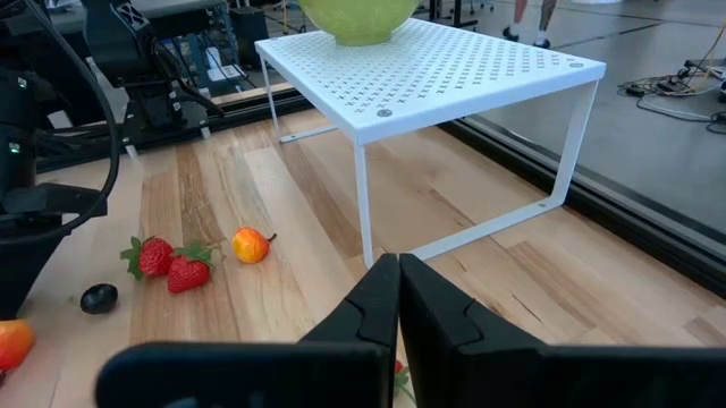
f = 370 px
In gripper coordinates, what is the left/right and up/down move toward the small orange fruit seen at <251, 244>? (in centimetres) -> You'd move 11.3 cm left and 9.2 cm down.
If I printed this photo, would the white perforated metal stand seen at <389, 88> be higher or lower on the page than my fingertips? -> In the photo, the white perforated metal stand seen at <389, 88> appears higher than the fingertips.
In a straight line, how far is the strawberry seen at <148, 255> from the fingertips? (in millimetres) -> Roughly 290 mm.
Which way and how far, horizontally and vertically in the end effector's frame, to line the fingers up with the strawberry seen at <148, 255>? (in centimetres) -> It's 20.0 cm left and 9.8 cm down in the gripper's frame.
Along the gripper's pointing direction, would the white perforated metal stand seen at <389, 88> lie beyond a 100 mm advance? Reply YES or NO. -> YES.
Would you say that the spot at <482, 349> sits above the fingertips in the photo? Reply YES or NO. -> NO.
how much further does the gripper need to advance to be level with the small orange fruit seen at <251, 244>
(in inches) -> It's 7.8 in.
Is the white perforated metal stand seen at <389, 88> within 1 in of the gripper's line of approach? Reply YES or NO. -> NO.
